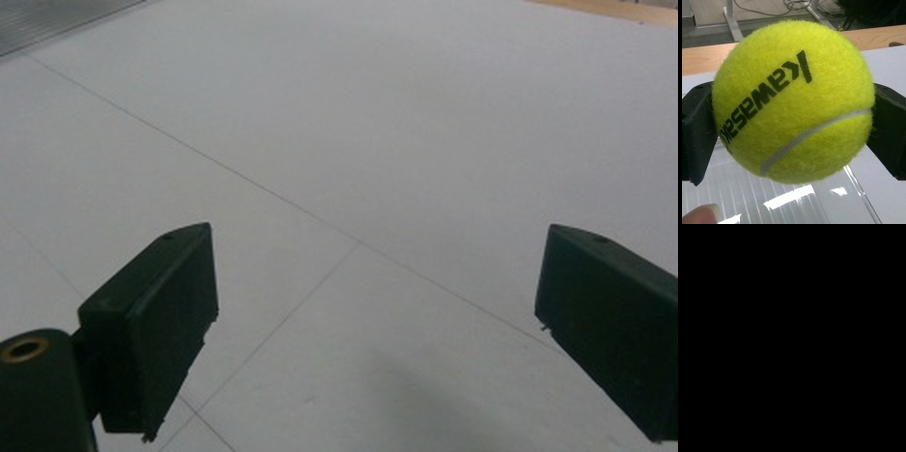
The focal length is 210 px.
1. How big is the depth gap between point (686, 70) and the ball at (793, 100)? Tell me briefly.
The front-to-back separation from the ball at (793, 100) back to point (686, 70) is 0.255 m.
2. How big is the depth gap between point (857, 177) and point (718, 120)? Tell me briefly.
The front-to-back separation from point (718, 120) back to point (857, 177) is 0.147 m.
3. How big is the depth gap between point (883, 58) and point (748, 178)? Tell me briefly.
The front-to-back separation from point (748, 178) back to point (883, 58) is 0.190 m.
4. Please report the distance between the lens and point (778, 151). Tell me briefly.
The z-distance from the camera to point (778, 151) is 0.078 m.
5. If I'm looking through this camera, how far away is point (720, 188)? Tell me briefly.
The distance from the camera to point (720, 188) is 0.198 m.
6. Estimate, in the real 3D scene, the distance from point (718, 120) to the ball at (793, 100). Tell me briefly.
Taking depth into account, point (718, 120) and the ball at (793, 100) are 0.036 m apart.
